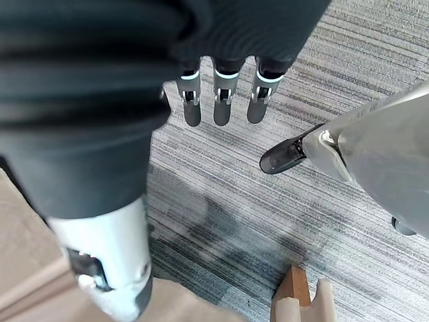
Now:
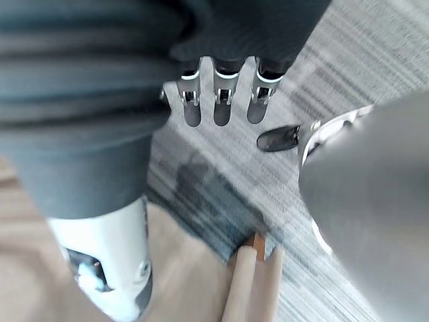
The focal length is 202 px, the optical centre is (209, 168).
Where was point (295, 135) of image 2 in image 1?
[299, 149]
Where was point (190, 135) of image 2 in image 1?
[190, 178]
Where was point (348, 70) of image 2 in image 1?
[333, 63]
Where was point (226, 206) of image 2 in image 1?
[250, 243]
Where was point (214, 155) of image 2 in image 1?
[219, 191]
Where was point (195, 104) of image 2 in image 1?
on the gripper
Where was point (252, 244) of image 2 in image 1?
[291, 284]
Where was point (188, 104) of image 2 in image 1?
on the gripper
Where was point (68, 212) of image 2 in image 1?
on the gripper
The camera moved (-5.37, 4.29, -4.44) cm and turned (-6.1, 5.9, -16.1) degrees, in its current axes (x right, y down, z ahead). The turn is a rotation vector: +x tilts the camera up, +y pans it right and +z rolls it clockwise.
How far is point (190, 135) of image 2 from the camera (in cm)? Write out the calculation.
In image 1: (190, 178)
Lens distortion: small
Corrected for the turn = (190, 178) rotated by (6.1, -5.9, 16.1) degrees = (170, 148)
Disparity in x = 170 - 190 = -20 px
Pixels from centre = 170 - 209 = -39 px
Depth = (focal length × move right - pixels from centre × move ahead) / disparity = (202 × (-5.37) - (-39) × (-4.44)) / (-20) = (-1084.74 - 173.16) / (-20) = -1257.9 / (-20) = 62.9 cm
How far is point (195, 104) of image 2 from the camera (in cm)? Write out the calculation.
In image 1: it moves with the camera, so can't triangulate
Depth ≈ 16.2 cm
